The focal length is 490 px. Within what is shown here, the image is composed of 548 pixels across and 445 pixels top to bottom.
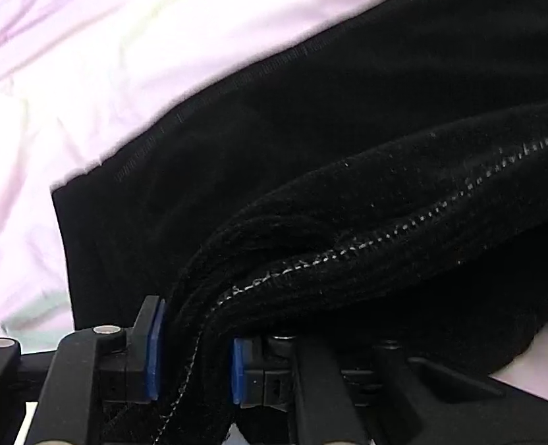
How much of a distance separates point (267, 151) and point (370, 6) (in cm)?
19.6

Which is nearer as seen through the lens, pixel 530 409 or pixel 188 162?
pixel 530 409

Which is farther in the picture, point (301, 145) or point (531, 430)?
point (301, 145)

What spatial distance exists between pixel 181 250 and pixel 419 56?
10.18 inches

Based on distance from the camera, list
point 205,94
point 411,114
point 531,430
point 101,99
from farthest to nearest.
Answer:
point 101,99 > point 205,94 > point 411,114 > point 531,430

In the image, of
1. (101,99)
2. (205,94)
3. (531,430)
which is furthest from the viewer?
(101,99)

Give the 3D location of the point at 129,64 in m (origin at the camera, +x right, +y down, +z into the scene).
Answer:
(-0.159, -0.177, 0.514)

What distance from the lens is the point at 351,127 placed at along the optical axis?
1.248 feet

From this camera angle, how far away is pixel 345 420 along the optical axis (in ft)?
0.241

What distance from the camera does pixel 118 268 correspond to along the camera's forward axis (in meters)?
0.367

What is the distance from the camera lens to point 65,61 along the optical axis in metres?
0.572

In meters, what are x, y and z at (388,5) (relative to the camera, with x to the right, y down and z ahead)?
(0.117, -0.207, 0.439)

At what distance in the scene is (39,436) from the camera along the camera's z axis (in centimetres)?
6.2

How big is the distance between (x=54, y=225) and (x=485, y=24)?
44.4 cm

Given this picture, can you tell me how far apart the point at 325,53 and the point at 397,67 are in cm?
6.9

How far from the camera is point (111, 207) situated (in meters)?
0.397

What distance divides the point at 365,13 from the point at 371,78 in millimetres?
88

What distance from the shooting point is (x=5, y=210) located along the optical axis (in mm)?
463

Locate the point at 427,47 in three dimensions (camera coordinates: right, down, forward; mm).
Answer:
(139, -151, 403)

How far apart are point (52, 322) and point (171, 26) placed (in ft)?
1.154

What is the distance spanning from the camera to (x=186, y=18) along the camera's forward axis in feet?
1.723

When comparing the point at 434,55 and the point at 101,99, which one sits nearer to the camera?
the point at 434,55

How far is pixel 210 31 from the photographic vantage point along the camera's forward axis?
0.499 meters
